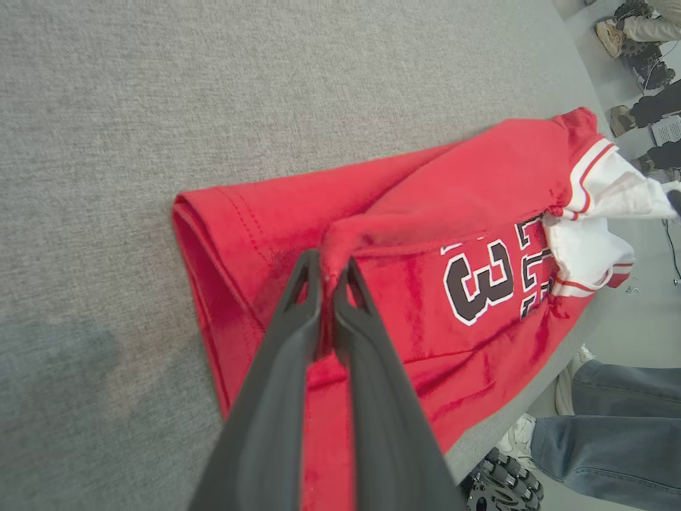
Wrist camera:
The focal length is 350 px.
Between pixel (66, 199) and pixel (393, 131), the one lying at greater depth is pixel (393, 131).
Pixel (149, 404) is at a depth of 11.5 cm.
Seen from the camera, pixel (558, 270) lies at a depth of 29.4 cm.
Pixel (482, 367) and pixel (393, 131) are 14.8 cm apart.
